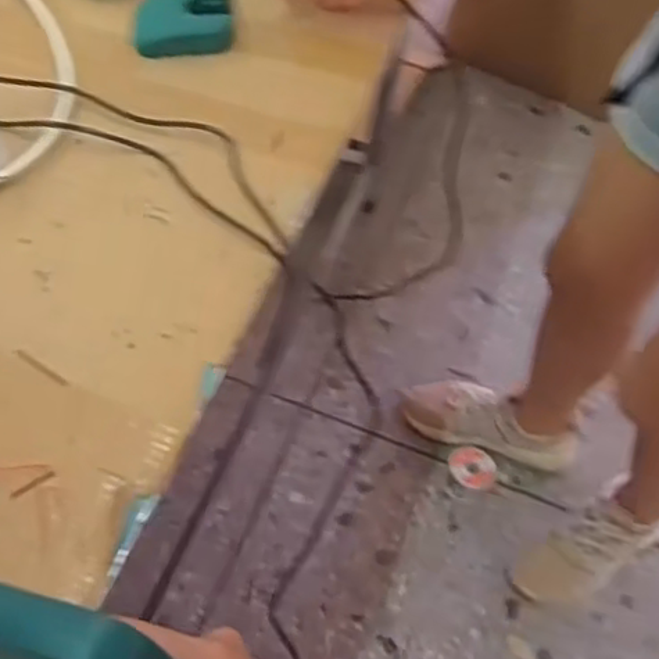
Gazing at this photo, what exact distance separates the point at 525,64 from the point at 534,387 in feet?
2.901

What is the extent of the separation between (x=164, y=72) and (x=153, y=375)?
11.92 inches

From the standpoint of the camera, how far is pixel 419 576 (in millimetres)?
1271

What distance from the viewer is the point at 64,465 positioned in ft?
1.643

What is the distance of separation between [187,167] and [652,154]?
1.376 feet

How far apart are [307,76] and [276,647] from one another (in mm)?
867

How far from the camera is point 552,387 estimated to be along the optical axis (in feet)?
3.881

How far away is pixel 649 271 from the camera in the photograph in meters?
0.905

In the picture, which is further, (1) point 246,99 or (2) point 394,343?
(2) point 394,343

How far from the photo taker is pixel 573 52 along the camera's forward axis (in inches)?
68.72

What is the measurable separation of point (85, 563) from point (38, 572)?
2.9cm

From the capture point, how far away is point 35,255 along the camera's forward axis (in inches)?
22.69

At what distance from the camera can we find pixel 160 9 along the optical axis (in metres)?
0.706

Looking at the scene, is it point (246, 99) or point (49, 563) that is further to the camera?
point (246, 99)

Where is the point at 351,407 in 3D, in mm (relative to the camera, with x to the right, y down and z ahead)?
(29, 132, 1406)

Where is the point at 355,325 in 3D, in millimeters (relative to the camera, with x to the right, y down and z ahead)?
(37, -7, 1474)

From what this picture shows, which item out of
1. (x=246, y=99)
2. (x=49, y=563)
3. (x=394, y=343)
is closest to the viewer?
(x=49, y=563)

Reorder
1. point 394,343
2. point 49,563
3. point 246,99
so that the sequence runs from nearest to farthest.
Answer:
point 49,563 < point 246,99 < point 394,343

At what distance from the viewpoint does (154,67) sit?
0.702m

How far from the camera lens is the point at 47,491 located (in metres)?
0.489

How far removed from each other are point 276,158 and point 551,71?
4.256ft

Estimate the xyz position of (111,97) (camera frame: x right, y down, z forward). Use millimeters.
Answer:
(-186, -196, 672)
